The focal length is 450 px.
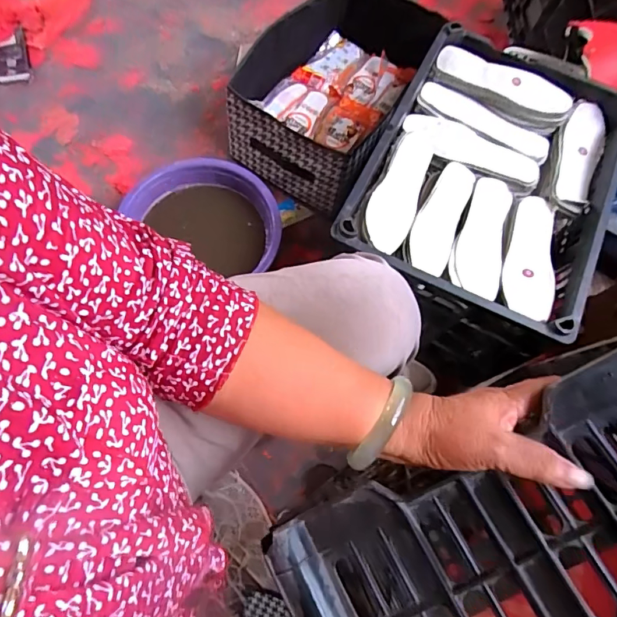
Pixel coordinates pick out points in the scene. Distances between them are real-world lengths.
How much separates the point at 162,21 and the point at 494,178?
1001 millimetres

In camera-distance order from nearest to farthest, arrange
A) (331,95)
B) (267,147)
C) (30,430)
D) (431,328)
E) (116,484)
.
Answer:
(30,430) → (116,484) → (431,328) → (267,147) → (331,95)

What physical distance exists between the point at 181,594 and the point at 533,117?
849mm

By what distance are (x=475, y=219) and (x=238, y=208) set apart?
0.439 m

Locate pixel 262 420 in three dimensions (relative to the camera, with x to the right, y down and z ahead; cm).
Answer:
(-3.4, 8.0, 32.0)

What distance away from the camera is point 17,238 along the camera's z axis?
20.1 cm

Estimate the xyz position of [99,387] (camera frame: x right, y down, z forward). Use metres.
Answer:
(-0.110, 0.041, 0.228)

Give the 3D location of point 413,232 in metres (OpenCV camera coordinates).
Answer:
(0.162, -0.119, 0.712)

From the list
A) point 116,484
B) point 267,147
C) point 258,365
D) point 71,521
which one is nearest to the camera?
point 71,521

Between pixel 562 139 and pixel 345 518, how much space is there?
0.739m

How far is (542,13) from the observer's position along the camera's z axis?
1.022m

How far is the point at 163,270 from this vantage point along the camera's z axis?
0.294m

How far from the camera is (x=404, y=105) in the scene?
72.5cm

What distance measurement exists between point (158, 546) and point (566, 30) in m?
1.214

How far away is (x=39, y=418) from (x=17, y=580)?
5.8 cm

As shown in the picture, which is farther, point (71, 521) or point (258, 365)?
point (258, 365)

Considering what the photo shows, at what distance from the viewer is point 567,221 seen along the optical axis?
75.7cm

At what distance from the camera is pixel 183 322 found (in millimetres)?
299

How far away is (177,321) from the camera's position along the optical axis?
11.69 inches

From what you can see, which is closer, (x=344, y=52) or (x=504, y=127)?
(x=504, y=127)

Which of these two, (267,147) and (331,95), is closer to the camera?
(267,147)

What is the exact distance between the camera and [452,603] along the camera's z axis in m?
0.304

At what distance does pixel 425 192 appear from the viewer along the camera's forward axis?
0.766 meters
